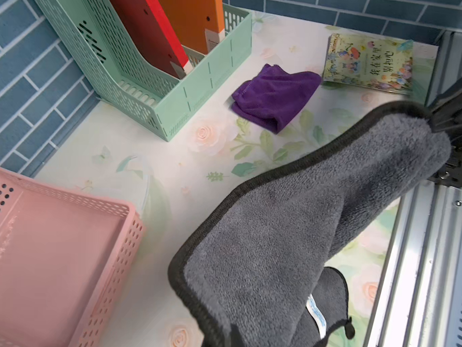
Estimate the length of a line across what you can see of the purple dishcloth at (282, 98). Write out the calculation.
Actual span ≈ 12.7 cm
Edge pixels: (257, 75), (297, 113)
Span in the image = √((297 - 257)² + (113 - 75)²) = 55 px
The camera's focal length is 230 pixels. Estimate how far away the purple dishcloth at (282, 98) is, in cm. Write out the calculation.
Distance = focal length · actual span / span in the image = 230 · 12.7 / 55 = 53.1 cm
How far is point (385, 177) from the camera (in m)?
0.150
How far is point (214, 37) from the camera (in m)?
0.495
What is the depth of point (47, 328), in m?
0.370
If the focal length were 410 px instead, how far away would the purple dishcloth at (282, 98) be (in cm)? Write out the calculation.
Distance = focal length · actual span / span in the image = 410 · 12.7 / 55 = 94.7 cm
